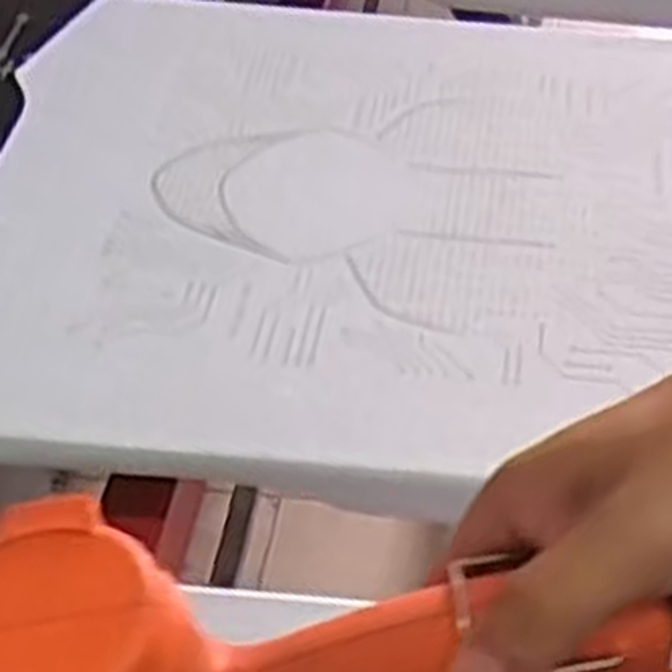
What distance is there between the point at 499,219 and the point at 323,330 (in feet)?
0.459

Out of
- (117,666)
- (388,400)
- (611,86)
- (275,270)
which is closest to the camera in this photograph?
(117,666)

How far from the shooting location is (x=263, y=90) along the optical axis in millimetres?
848

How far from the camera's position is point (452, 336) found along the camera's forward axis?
2.252 feet

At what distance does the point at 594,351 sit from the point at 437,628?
0.386 metres

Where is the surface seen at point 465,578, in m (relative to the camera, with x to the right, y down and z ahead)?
(0.035, 0.065, 0.327)

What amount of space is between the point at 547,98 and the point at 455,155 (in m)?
0.090

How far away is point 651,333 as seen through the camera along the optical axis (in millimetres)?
687

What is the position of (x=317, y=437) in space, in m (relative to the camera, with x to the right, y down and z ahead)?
(-0.009, 0.052, 0.636)

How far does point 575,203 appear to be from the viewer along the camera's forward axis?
75.0 centimetres

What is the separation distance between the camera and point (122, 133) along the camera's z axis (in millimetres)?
818

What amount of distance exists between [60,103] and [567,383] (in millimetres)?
402

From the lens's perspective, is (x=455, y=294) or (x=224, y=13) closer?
(x=455, y=294)

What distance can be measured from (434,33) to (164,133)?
8.31 inches

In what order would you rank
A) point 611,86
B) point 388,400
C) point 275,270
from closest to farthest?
1. point 388,400
2. point 275,270
3. point 611,86

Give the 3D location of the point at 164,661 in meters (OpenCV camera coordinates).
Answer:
(-0.040, 0.077, 0.306)

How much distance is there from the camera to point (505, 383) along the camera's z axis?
66.4 cm

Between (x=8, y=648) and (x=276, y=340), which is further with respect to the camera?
(x=276, y=340)

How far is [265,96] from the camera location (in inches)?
33.24

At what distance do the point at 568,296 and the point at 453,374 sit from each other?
8.7cm

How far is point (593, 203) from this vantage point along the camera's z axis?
75.3cm

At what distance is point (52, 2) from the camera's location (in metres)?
0.960

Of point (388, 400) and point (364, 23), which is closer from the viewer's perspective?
point (388, 400)
